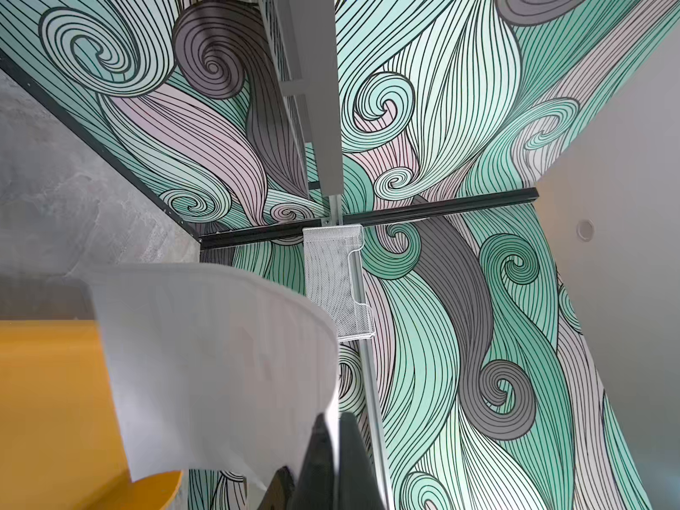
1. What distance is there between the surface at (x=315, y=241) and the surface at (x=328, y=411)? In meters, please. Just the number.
0.651
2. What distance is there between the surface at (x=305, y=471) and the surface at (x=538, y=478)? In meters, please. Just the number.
0.809
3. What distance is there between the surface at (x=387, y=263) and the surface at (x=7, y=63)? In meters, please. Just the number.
0.744
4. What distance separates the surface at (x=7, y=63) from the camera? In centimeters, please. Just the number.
35.4
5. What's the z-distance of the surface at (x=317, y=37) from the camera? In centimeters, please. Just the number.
24.5
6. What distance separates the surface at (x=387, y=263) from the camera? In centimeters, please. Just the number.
78.7
